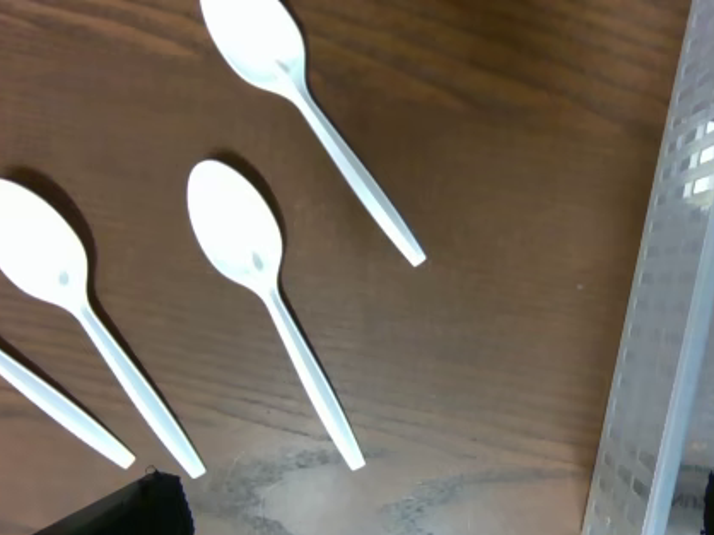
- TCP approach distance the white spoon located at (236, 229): 0.187 meters
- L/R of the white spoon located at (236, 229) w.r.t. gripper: left
